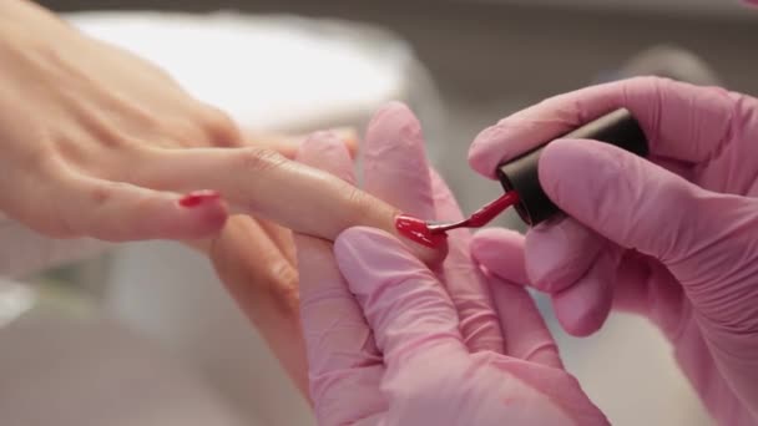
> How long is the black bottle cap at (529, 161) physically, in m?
0.033 metres.
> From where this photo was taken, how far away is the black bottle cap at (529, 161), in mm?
282 millimetres.
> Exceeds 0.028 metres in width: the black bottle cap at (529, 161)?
No.
